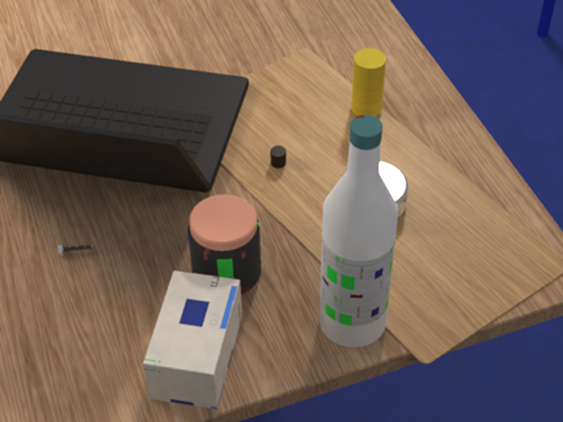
Question: Which is nearer in depth, the jar @ column 225, row 240 or the laptop @ column 120, row 106?
Answer: the jar

Question: Tell me the distance from the viewpoint to the spot at pixel column 34, row 69.
Answer: 1.47 metres

Question: Tell me how far it is between the jar @ column 225, row 240 and the laptop @ column 120, row 106.
Answer: 0.36 metres

Question: Please estimate how far the bolt @ column 71, row 248 lies from the cylinder @ column 368, row 82.
Answer: 0.44 metres

Question: Distance of the spot at pixel column 231, row 317 relative to the spot at pixel column 412, row 317?
Answer: 0.21 metres

